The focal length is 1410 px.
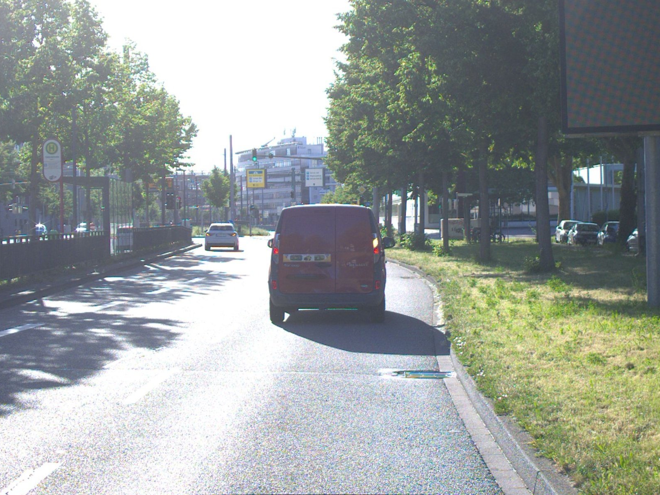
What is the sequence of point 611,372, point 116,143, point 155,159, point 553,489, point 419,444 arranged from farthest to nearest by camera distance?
point 155,159, point 116,143, point 611,372, point 419,444, point 553,489

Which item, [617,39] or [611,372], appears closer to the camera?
[611,372]

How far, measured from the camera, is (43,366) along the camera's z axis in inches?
594

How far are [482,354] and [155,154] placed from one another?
133 ft

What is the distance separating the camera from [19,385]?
1339 cm

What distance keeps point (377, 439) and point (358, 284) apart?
9.85 m

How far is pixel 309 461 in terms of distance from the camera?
933 cm

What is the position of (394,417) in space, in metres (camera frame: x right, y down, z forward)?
(0.53, 1.39, 11.60)

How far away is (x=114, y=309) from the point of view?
81.0ft

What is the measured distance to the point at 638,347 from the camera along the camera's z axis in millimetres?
14850

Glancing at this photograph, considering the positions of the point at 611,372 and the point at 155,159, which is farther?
the point at 155,159

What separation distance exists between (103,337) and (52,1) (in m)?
16.5

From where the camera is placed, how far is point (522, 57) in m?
34.3

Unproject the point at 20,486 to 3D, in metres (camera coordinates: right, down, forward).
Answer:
(-1.84, 1.41, 8.38)

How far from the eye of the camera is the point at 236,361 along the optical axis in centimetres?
1610

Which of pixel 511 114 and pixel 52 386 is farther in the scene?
pixel 511 114

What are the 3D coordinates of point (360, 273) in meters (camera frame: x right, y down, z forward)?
(0.44, 0.37, 20.29)

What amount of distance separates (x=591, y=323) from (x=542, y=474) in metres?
9.63

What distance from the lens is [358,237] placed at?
2030 centimetres

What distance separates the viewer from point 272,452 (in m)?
9.67

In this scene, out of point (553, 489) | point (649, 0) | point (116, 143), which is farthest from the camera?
point (116, 143)

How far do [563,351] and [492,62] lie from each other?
64.9ft

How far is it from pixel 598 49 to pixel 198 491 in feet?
40.5
